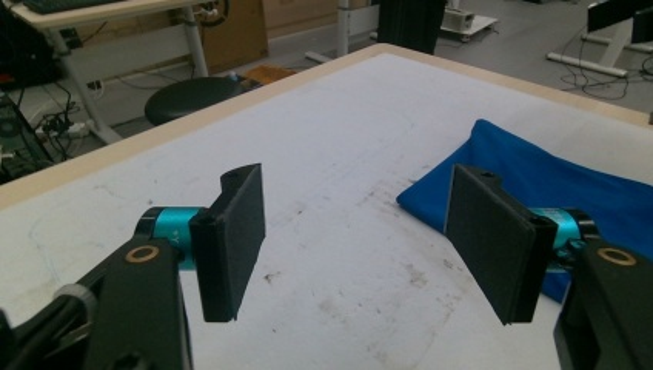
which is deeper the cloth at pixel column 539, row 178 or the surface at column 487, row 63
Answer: surface at column 487, row 63
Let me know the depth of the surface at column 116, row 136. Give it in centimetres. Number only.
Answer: 156.0
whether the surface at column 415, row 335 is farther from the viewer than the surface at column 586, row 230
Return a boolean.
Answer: true
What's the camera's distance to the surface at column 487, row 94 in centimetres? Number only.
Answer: 51.7
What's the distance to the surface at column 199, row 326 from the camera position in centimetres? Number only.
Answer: 23.3
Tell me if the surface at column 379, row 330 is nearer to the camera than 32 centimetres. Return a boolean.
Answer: true
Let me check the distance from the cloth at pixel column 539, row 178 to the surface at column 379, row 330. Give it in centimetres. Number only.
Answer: 25.0
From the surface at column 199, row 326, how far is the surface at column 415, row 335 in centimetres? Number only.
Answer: 15.0
